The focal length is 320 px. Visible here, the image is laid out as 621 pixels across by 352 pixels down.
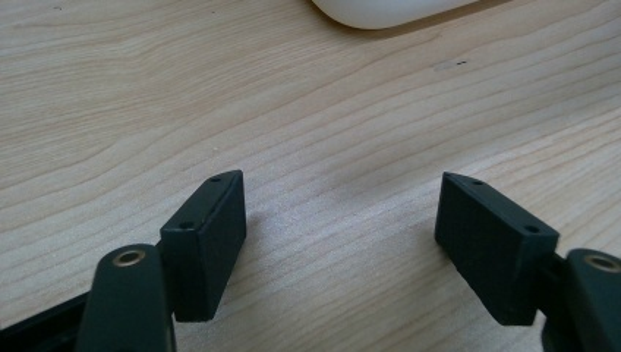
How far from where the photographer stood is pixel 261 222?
0.109m

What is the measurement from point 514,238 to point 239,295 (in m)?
0.075

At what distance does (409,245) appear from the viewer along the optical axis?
0.345ft

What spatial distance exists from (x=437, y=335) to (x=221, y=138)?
10.0 centimetres

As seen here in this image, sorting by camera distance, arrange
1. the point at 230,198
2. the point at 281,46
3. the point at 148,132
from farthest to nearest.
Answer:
the point at 281,46 → the point at 148,132 → the point at 230,198

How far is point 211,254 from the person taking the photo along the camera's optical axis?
69 millimetres

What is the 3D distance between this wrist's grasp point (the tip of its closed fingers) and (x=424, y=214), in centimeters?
3.1

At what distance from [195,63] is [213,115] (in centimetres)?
3.3

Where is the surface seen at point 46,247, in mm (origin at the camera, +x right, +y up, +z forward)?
(-87, -23, 104)

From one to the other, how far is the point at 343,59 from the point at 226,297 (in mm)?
113

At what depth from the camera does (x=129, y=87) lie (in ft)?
0.454

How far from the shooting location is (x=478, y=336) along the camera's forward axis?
92mm

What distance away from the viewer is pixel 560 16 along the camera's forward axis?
16.6cm

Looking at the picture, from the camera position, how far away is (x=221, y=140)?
0.125 m

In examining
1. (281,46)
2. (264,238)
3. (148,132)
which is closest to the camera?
(264,238)

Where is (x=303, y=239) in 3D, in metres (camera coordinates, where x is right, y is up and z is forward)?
(-0.002, -0.021, 0.106)

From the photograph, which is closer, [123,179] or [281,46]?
[123,179]

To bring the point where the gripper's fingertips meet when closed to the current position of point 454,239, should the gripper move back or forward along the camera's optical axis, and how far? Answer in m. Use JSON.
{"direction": "back", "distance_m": 0.029}

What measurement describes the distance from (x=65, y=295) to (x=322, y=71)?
0.414ft

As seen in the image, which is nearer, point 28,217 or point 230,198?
point 230,198

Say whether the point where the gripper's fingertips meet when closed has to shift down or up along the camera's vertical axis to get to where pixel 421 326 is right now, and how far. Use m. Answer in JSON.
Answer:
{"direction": "down", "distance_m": 0.037}

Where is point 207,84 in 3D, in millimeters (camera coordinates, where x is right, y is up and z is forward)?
(-46, 41, 140)

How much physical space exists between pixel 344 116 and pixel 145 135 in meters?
0.080

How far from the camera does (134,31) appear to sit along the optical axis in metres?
0.156

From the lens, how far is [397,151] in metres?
0.123

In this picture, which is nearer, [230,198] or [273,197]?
[230,198]

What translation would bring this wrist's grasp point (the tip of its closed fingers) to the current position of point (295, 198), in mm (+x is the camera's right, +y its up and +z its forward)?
(-15, -1, 0)
